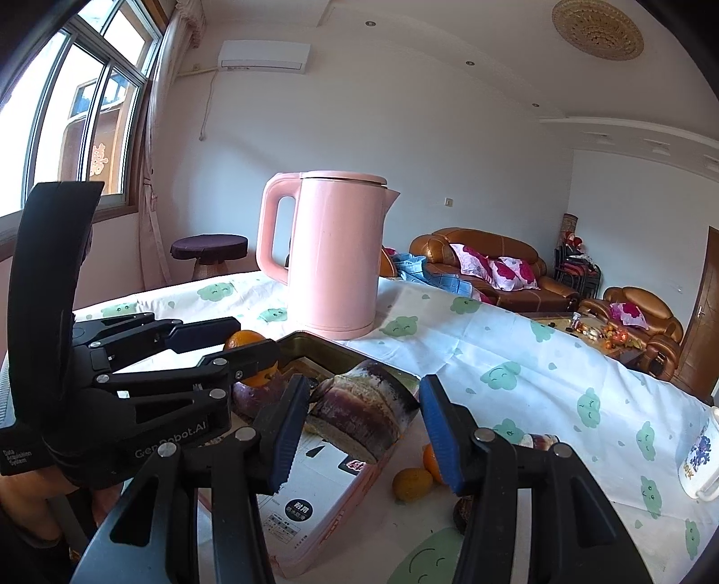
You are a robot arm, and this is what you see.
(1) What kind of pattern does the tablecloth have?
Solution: It is white with green cloud-like shapes printed on it.
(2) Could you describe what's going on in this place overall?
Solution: A black gripper is holding a purplish-brown chunk over a table covered with a printed cloth, with a pink kettle and a tray nearby. Behind the table is a living room with brown leather seating, pale walls and a wall-mounted air conditioner. Daylight comes in through a window on the left.
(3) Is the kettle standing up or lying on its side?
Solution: Standing upright
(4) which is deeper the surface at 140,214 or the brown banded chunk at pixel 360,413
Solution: surface at 140,214
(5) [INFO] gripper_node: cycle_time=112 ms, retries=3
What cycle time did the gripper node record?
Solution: 112 ms
